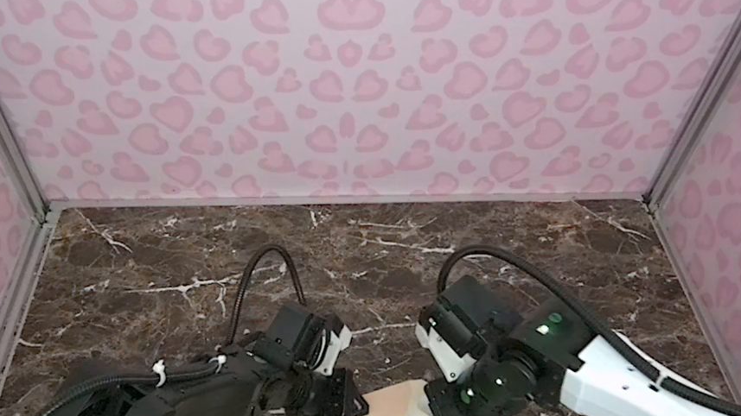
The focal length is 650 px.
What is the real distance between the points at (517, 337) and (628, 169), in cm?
82.1
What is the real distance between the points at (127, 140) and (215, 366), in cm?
66.0
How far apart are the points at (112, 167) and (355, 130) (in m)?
0.457
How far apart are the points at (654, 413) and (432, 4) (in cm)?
70.6
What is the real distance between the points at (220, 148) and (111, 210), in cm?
24.6
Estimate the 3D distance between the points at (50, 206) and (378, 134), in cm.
65.0
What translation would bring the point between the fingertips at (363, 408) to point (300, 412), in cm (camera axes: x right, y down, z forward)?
-8.7, -1.9, -10.4
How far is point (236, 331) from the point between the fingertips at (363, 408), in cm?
24.7
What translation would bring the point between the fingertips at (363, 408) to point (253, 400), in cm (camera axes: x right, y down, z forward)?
-13.3, -6.4, -23.5
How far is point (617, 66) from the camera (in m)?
1.058
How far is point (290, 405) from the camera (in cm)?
80.0
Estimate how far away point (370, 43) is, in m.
1.028
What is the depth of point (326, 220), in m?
1.209
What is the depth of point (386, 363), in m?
1.010
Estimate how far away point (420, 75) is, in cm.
107.3
